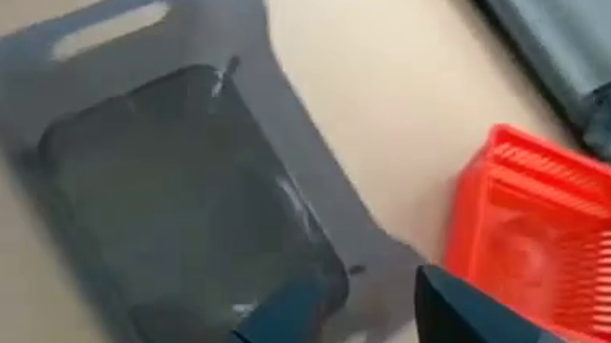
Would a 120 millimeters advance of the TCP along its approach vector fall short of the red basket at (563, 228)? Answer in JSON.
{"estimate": true}

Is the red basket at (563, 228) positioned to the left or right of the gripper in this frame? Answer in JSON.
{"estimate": "right"}

